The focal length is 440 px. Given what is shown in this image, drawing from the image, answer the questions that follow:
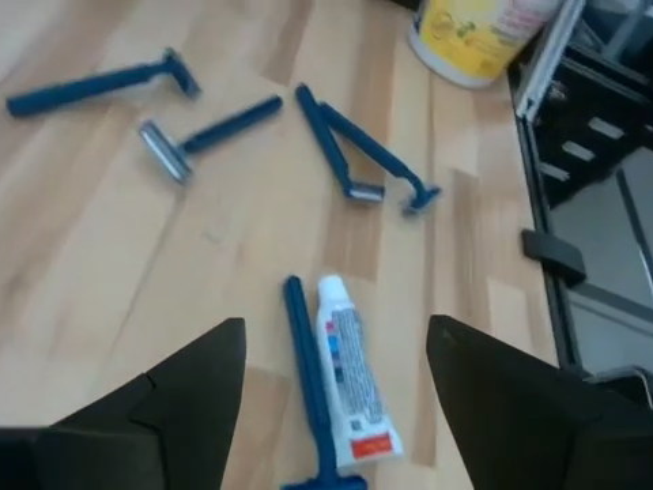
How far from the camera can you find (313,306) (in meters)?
0.265

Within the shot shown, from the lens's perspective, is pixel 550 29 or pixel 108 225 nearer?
pixel 108 225

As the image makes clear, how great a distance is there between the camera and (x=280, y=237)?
28.4 centimetres

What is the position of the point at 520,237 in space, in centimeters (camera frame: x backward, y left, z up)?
(-38.0, -16.3, 0.6)

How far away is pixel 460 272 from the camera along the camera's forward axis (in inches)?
12.97

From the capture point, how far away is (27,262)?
0.215 m

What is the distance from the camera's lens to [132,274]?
0.233 meters

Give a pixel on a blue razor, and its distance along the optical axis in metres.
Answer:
(304, 357), 0.237 metres

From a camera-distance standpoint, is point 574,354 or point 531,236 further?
point 531,236

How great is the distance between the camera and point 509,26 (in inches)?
16.21

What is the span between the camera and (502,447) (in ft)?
0.249

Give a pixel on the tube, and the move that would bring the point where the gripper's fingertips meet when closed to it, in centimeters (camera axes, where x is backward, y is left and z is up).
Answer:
(350, 374), offset (-12.7, -0.8, -5.0)

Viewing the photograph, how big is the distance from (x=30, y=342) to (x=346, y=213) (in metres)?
0.206

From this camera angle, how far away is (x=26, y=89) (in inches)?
10.65

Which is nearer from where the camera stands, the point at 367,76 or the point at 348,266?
the point at 348,266

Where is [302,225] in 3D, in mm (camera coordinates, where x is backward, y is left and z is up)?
(-297, 17, 13)

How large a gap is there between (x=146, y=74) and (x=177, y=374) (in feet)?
0.918

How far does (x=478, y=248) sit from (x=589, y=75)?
1.208ft

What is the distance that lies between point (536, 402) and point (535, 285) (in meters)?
0.318
